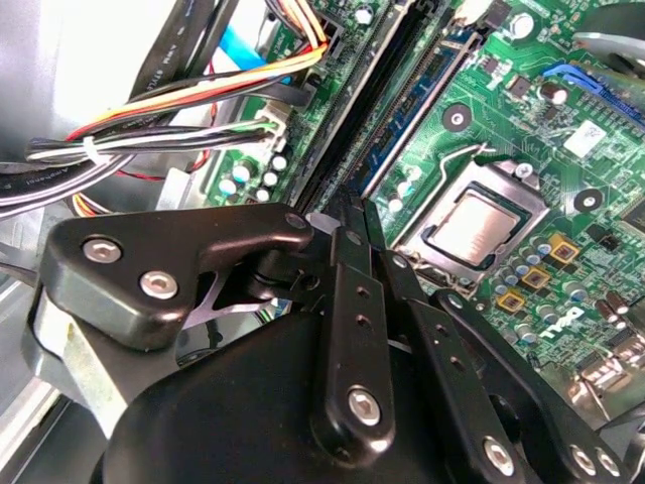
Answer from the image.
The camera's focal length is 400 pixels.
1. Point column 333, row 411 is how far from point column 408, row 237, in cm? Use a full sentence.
The vector from point column 408, row 237 to point column 333, row 411 has a length of 14.1 cm.
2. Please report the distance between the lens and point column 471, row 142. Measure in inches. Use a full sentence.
Looking through the camera, point column 471, row 142 is about 6.7 in away.
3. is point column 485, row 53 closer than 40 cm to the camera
Yes
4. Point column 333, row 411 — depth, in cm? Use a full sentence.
The range from the camera to point column 333, row 411 is 6.3 cm.
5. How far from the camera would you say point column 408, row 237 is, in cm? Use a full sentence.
Point column 408, row 237 appears at a camera distance of 19.4 cm.
